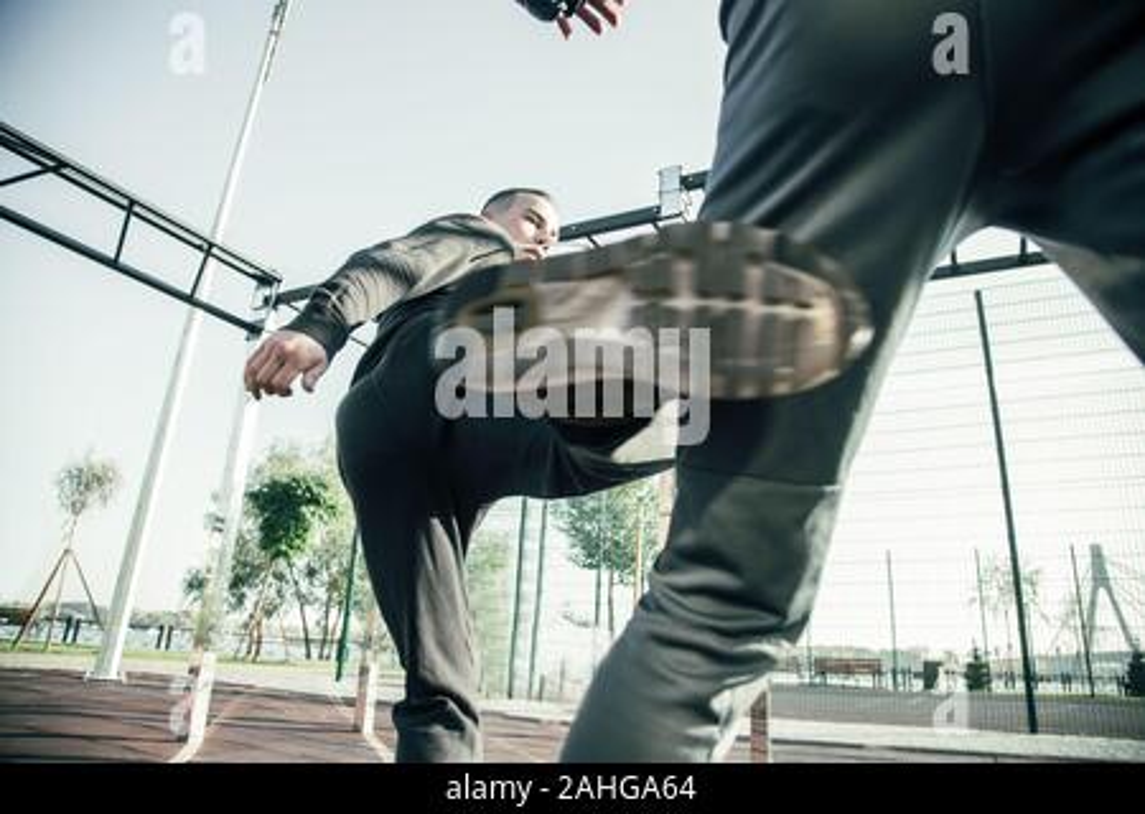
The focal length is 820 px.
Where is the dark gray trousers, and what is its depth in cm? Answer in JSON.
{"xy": [441, 517], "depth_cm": 147.0}
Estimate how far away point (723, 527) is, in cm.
94.9
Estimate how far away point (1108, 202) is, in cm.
99.4
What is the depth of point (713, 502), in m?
0.959
